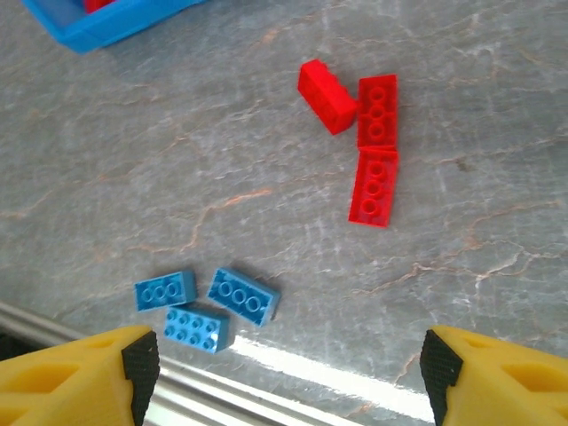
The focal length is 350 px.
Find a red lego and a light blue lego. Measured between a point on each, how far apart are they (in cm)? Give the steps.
Red lego: pixel (324, 93), depth ≈ 30.2 cm
Light blue lego: pixel (200, 328), depth ≈ 34.0 cm
Gap in the image plane ≈ 24.8 cm
Depth gap = 34.0 - 30.2 = 3.8 cm
Distance = √(gap in the image plane² + depth gap²) = √(24.8² + 3.8²) = 25.1 cm
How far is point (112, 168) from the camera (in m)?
0.432
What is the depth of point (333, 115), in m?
0.305
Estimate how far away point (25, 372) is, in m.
0.067
